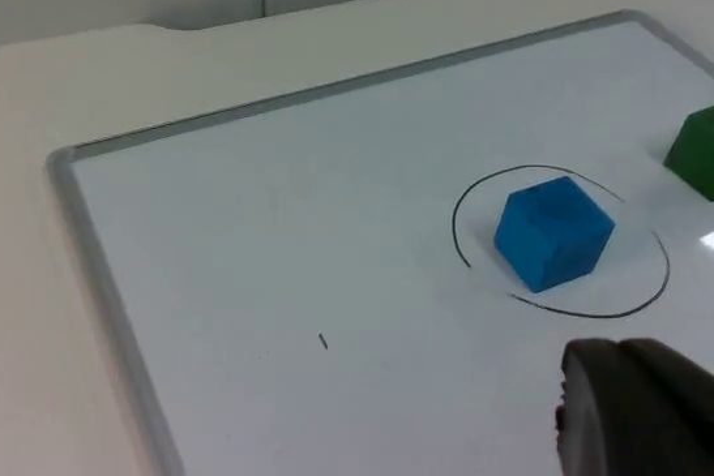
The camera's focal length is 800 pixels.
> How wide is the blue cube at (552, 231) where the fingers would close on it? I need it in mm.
77 millimeters
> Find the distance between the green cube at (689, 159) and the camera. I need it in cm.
61.5 centimeters
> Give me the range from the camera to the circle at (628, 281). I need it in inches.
21.4 inches
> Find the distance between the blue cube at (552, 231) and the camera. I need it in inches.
20.0 inches
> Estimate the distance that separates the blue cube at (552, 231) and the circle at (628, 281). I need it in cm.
8.0 centimeters
